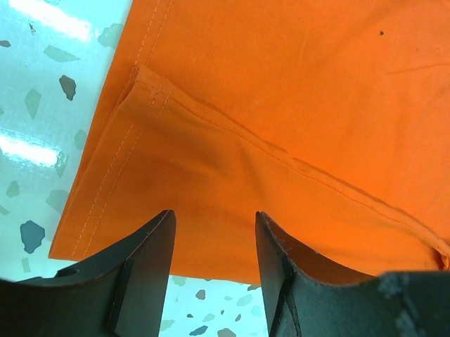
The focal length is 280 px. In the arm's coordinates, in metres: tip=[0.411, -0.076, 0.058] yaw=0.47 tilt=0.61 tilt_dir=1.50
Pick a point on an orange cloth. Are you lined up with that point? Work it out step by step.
Orange cloth: pixel (300, 111)
Spot straight below the gripper: (194, 186)
Gap right in the picture ≈ 0.080 m
Gap up in the picture ≈ 0.048 m
Picture right, in the arm's axes = (cos(yaw), sin(yaw)) = (cos(0.47), sin(0.47)) = (0.892, 0.453)
Picture up, in the arm's axes = (-sin(yaw), cos(yaw)) = (-0.453, 0.892)
Move = gap right × picture right + gap up × picture up = 0.080 × (0.892, 0.453) + 0.048 × (-0.453, 0.892) = (0.050, 0.079) m
Target = tip + move = (0.411, -0.076) + (0.050, 0.079) = (0.461, 0.003) m
Length of the move = √(0.050² + 0.079²) = 0.093 m
Lined up (within 0.02 m)? 0.093 ≥ 0.02, so no
